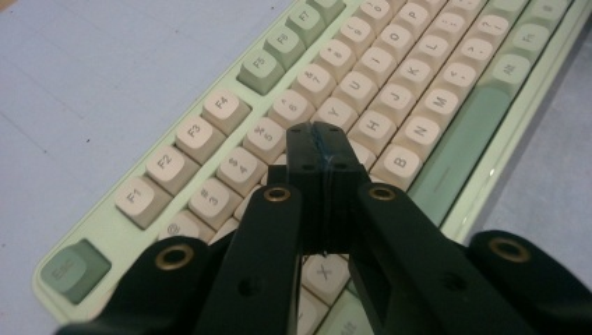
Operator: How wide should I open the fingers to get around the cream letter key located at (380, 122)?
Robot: around 0.015 m
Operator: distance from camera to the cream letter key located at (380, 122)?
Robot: around 0.140 m
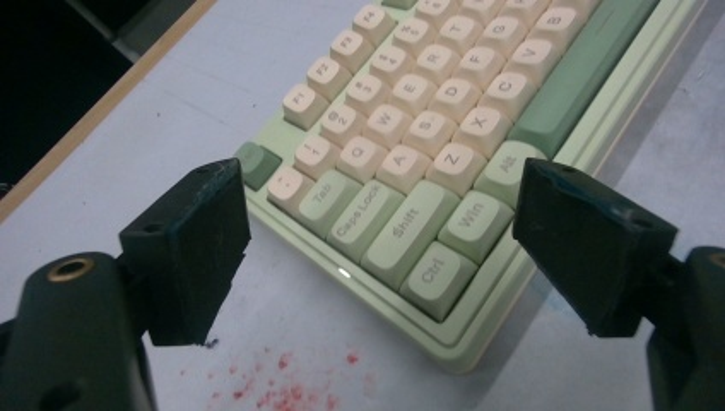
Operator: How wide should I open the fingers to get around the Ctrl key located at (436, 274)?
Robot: around 0.016 m
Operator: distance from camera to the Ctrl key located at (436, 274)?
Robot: around 0.122 m
